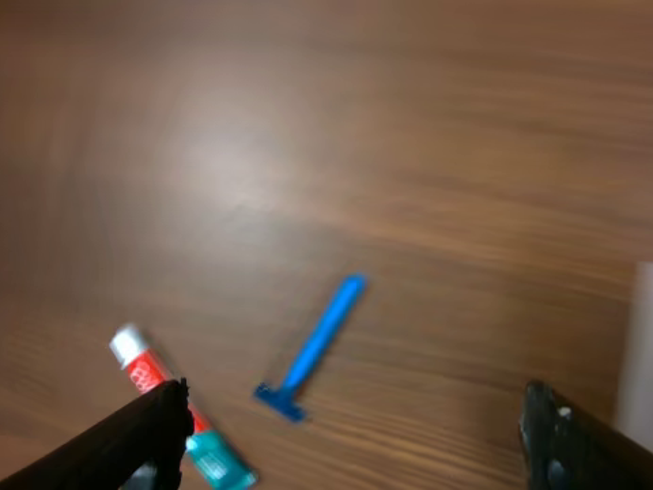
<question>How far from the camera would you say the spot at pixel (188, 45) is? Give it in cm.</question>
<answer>36.1 centimeters</answer>
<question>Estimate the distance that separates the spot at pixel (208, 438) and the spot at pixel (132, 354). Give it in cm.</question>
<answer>8.2 centimeters</answer>
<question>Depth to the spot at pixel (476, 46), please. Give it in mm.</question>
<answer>321 millimeters</answer>
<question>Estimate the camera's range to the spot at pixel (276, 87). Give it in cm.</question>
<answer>34.5 centimeters</answer>
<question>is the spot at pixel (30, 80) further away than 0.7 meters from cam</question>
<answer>no</answer>
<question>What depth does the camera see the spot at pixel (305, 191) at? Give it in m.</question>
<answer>0.336 meters</answer>
